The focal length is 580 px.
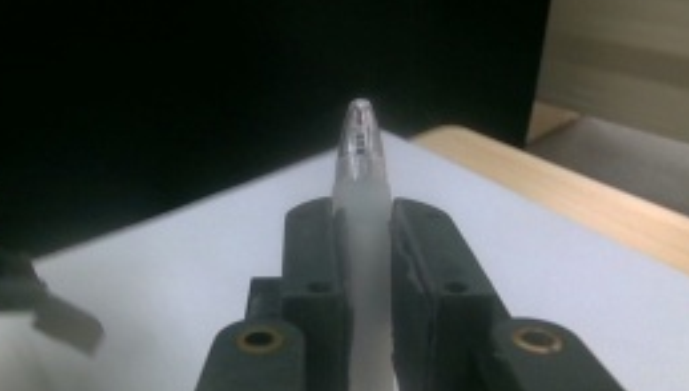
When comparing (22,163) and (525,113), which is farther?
(525,113)

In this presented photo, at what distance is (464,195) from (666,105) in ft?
4.096

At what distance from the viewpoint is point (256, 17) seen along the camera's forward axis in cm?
96.9

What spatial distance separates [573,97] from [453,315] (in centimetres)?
179.4

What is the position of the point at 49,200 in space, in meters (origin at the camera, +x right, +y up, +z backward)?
(-0.437, -0.008, -0.830)

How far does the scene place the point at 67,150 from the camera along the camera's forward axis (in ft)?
2.711

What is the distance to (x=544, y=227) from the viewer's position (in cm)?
46.2

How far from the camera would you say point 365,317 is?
88mm

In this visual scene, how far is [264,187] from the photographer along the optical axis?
1.827 ft

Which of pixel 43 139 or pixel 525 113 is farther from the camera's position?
pixel 525 113

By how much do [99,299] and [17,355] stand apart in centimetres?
6.8

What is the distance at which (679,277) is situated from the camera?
1.313 ft

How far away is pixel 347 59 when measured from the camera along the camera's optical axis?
1.115 metres

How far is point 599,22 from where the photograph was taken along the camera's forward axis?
157.2 cm

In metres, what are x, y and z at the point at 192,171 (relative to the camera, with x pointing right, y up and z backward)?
(-0.259, 0.041, -0.976)

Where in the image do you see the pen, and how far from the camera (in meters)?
[360, 200], 0.092 meters

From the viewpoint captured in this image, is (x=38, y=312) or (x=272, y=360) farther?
(x=38, y=312)

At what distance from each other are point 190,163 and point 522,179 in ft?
1.925
